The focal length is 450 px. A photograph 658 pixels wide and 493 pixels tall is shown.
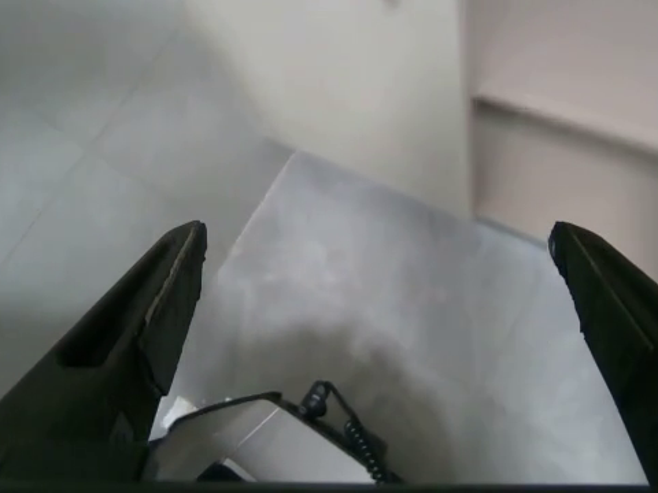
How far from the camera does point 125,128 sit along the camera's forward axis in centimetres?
58.9

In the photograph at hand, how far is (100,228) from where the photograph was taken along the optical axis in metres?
0.64

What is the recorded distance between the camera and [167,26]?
1.847ft

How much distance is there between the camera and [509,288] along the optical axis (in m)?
0.71

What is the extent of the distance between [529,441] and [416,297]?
27.6cm

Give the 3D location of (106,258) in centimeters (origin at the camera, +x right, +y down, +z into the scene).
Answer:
(-32.7, 1.7, 67.1)

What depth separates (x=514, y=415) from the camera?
2.175 ft

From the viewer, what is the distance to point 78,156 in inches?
22.17

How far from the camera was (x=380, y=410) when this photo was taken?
28.83 inches

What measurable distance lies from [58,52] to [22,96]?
2.36 inches

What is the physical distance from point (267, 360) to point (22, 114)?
0.53 m

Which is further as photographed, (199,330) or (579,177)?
(199,330)

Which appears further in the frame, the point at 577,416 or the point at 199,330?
the point at 199,330

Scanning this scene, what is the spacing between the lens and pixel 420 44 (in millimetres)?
324

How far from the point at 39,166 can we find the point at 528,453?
756 mm

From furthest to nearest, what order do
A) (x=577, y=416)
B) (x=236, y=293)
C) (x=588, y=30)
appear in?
(x=236, y=293) → (x=577, y=416) → (x=588, y=30)

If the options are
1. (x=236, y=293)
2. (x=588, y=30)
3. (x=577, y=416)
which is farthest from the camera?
(x=236, y=293)

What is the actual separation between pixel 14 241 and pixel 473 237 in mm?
660

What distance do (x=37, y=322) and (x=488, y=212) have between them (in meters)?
0.66

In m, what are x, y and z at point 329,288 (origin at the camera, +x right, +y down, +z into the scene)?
(0.003, 0.077, 0.822)

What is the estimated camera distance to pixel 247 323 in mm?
858

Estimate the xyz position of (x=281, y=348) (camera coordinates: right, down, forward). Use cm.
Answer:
(-8.5, 18.7, 82.2)
